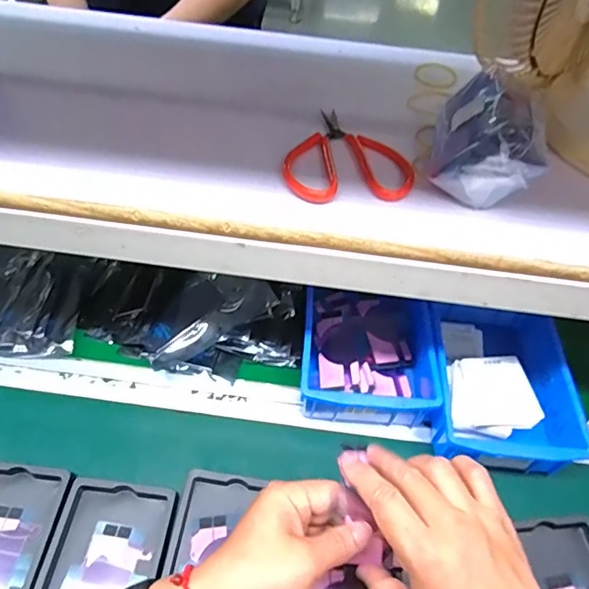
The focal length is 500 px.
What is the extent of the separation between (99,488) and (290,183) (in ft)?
1.034

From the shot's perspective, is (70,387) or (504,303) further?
(70,387)

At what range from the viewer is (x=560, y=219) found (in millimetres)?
386

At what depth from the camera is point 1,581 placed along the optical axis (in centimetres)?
41.1

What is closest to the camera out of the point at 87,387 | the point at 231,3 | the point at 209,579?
the point at 209,579

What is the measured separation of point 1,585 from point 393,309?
459mm

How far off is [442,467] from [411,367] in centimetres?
22.1

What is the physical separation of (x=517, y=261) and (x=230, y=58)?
0.342 meters

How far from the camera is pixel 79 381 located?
0.530 meters

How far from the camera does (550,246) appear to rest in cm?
38.0

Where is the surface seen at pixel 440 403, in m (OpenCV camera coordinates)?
(0.135, 0.100, 0.467)

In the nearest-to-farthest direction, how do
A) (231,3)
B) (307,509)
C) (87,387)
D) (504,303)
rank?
(307,509), (504,303), (87,387), (231,3)

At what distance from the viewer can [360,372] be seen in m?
0.531

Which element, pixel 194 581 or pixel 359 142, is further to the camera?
pixel 359 142

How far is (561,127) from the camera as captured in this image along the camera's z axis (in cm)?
42.4

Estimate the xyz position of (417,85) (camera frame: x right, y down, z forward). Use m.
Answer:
(0.122, -0.207, 0.500)

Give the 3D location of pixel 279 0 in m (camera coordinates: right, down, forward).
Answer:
(-0.070, -1.403, 2.407)

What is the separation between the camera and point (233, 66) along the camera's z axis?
1.647 feet

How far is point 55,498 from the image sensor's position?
439mm

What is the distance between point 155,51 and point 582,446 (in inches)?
21.69

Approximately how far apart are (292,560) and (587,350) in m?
0.481

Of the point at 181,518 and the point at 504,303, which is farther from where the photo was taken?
the point at 181,518

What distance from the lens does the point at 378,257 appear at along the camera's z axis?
14.55 inches
